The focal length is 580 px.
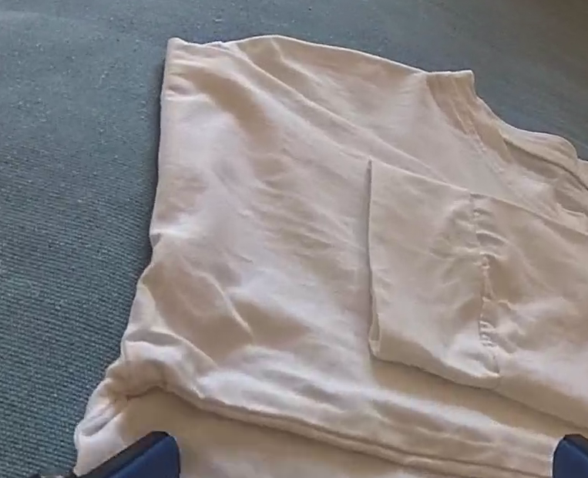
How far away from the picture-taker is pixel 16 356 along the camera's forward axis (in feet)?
0.500

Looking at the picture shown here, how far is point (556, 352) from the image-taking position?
0.724ft

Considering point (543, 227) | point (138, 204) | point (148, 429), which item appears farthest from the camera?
point (543, 227)

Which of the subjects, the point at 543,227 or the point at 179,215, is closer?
the point at 179,215

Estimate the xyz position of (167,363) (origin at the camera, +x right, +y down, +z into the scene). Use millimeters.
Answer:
(-36, 34, 155)

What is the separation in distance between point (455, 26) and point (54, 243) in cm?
31.5

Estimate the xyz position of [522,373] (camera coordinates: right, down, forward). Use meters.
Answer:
(0.086, 0.050, 0.201)

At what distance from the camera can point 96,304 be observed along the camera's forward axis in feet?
0.559

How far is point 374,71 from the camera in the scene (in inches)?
11.42

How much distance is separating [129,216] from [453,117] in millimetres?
184

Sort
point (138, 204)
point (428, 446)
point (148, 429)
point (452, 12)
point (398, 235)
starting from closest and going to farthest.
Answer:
point (148, 429) < point (428, 446) < point (138, 204) < point (398, 235) < point (452, 12)

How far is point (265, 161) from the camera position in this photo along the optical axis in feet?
0.721

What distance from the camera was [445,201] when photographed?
24.8cm

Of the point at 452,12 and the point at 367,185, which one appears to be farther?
the point at 452,12

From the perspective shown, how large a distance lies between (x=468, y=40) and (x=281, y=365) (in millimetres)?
297

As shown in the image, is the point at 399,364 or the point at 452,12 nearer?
the point at 399,364

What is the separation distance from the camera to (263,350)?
0.556 ft

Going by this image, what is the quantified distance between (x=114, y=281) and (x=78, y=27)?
0.475ft

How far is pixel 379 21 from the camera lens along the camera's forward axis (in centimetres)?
33.9

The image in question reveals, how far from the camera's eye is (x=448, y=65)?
1.105ft

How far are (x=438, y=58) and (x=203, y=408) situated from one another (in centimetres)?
26.7

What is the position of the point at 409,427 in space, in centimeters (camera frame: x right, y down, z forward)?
(3.6, 5.9, 17.3)

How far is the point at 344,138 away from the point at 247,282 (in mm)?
97
